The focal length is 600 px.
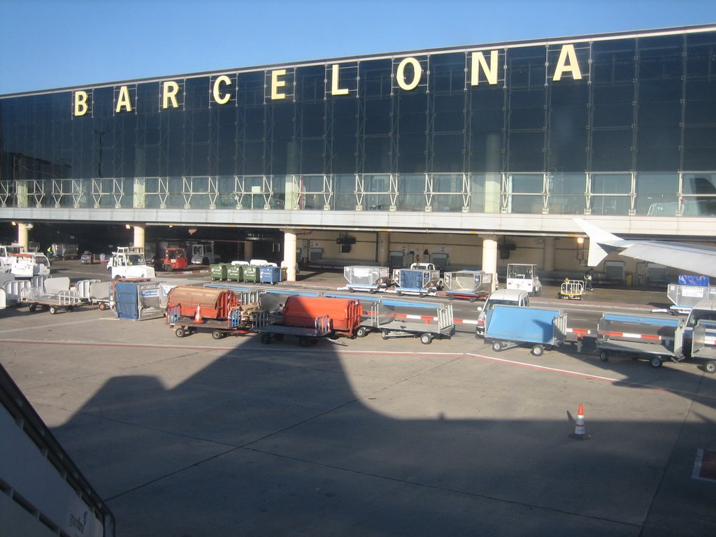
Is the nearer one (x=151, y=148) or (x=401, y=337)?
(x=401, y=337)

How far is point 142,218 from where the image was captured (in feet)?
184

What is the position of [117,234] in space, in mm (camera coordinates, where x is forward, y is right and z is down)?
(79375, -31686, -4474)

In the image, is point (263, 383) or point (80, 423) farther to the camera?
point (263, 383)

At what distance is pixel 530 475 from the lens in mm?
10438

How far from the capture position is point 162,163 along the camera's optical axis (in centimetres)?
5541

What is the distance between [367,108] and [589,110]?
16.4 metres

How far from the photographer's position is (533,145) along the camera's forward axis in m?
42.7

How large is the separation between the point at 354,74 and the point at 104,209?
27.9m

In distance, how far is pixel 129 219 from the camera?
5666 cm

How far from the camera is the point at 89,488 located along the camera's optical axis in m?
5.72

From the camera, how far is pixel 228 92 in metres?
52.1

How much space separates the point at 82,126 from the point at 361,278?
3415 cm

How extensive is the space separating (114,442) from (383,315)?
14.0 metres

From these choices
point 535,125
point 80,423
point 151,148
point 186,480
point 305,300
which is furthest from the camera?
point 151,148

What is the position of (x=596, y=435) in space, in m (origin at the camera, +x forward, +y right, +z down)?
(12.62, 5.00, 3.50)

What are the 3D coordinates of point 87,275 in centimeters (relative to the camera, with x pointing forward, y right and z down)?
(5366, -2416, 59)

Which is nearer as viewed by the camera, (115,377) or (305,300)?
(115,377)

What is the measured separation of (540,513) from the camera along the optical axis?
8.93 metres

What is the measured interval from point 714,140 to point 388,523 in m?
39.1

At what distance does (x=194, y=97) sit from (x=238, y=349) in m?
37.8

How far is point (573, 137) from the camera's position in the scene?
41.7 meters

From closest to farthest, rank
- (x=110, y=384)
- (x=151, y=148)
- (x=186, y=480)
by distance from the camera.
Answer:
(x=186, y=480), (x=110, y=384), (x=151, y=148)
